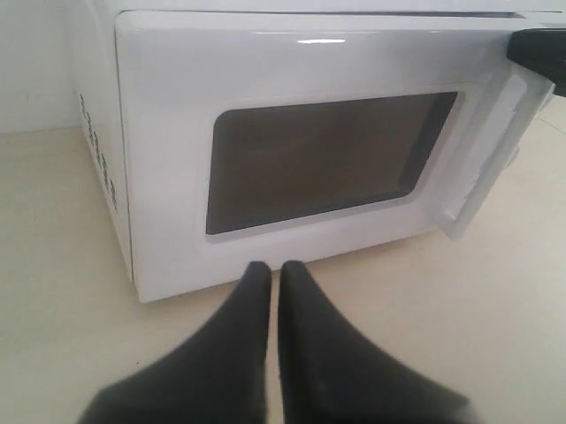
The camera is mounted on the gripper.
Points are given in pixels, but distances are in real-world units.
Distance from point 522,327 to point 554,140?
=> Looks like 48 cm.
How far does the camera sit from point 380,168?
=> Roughly 43 cm from the viewpoint.
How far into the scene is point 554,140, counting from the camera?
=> Somewhere near 78 cm.
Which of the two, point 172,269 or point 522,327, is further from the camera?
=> I think point 522,327.
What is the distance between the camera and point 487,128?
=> 42 cm, roughly.
